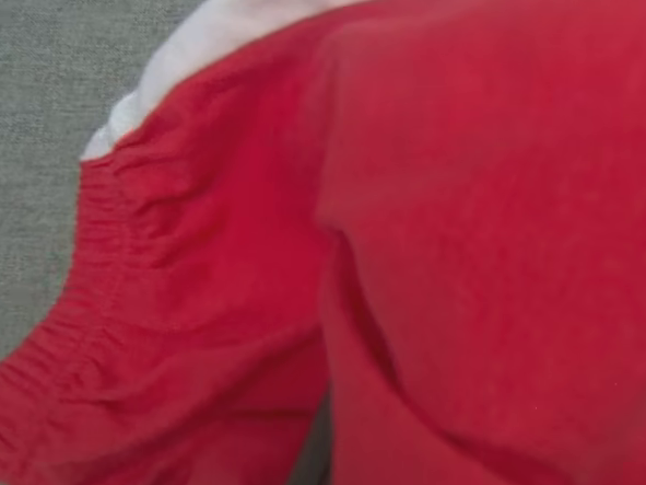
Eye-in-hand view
(1) Estimate depth: the surface at (22, 6). No need to be exact.
Solution: 0.24 m
(2) Can you estimate how far the surface at (40, 158) is from the surface at (66, 151)? No need to be exact.
Solution: 0.01 m
(3) Quick one: depth of the surface at (66, 151)? No need to be exact.
Solution: 0.21 m
(4) What is the depth value of the surface at (24, 105)? No need to be exact.
Solution: 0.22 m
(5) From where this photo was taken, how far away is the surface at (40, 158)? No need to be exact.
Solution: 0.21 m
(6) how far is the surface at (22, 6) from the surface at (24, 105) in real life
No need to be exact.
Solution: 0.05 m
